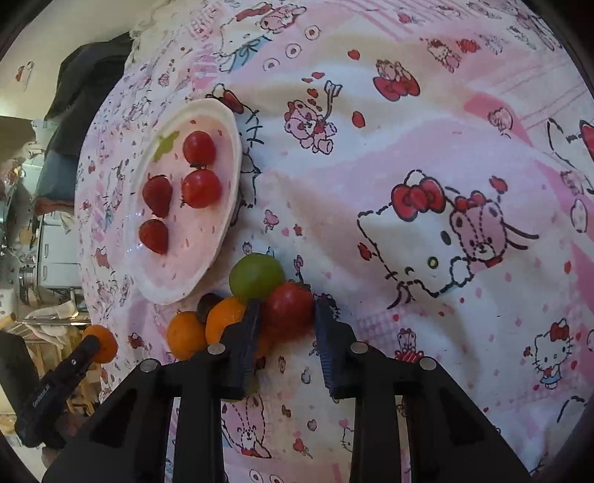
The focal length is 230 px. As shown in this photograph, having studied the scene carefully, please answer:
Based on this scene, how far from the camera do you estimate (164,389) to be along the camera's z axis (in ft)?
0.19

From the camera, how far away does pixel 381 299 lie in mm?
102

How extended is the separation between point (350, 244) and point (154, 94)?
0.41m

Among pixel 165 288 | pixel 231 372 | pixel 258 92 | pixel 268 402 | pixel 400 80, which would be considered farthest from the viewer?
pixel 165 288

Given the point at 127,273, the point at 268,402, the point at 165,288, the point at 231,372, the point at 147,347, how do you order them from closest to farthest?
1. the point at 231,372
2. the point at 268,402
3. the point at 165,288
4. the point at 147,347
5. the point at 127,273

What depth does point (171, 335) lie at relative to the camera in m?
0.15

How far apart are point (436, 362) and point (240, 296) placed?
10.7cm

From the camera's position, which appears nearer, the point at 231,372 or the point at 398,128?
the point at 231,372

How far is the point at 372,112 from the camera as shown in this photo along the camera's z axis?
11.3 centimetres

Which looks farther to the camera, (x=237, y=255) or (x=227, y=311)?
(x=237, y=255)

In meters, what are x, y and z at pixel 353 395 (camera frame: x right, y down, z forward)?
(0.020, 0.052, 0.064)

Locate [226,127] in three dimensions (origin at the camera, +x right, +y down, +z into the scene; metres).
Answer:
(-0.056, -0.092, 0.164)

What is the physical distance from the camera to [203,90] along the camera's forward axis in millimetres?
171

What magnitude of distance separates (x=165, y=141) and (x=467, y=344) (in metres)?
0.31

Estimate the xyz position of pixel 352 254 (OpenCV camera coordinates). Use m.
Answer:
(0.027, 0.006, 0.109)

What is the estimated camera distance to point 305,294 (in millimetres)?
115

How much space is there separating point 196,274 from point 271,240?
0.213 ft

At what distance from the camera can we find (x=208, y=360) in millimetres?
70

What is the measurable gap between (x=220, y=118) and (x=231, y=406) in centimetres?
23.0

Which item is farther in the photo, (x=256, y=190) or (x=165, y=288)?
(x=165, y=288)

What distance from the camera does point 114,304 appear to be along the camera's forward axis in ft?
0.88

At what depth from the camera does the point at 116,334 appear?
242 millimetres

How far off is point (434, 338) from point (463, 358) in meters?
0.02
